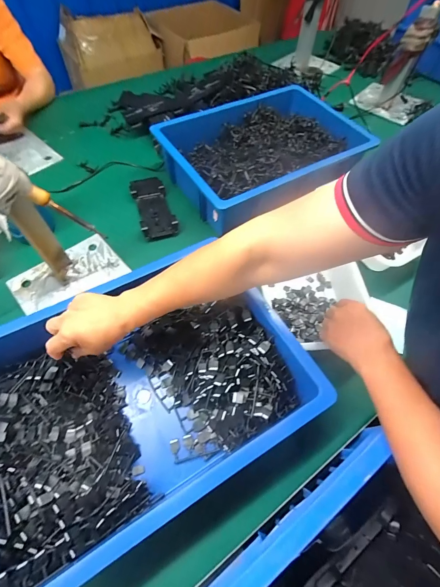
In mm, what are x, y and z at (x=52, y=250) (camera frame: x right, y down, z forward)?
(-304, -78, 512)

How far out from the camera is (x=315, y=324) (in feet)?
1.73

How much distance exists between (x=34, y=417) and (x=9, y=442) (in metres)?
0.04

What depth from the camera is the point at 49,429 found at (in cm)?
37.2

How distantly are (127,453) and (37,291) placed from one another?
349mm

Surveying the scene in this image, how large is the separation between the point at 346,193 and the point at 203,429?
370 mm

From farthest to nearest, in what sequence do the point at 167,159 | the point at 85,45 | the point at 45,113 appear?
the point at 85,45 > the point at 45,113 > the point at 167,159

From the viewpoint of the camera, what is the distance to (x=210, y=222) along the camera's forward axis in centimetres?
63.3

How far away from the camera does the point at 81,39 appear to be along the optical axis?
1797 millimetres

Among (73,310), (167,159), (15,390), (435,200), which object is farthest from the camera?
(167,159)

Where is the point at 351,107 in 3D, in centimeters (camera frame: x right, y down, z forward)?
(44.5, -63.0, 95.2)

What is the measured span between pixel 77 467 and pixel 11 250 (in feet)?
1.48

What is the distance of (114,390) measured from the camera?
1.481 feet

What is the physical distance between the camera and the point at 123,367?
0.48 meters

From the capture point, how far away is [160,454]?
1.350ft

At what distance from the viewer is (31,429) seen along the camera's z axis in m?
0.38

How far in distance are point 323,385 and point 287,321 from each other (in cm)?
18.1

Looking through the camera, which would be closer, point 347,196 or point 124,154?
point 347,196

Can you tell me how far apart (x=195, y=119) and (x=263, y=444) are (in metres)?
0.71

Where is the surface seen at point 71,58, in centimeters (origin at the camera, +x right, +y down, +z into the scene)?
(-102.0, -161.8, 193.7)

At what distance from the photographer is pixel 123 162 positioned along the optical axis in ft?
2.52

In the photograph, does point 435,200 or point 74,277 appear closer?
point 435,200

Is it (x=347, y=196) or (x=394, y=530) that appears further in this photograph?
(x=394, y=530)
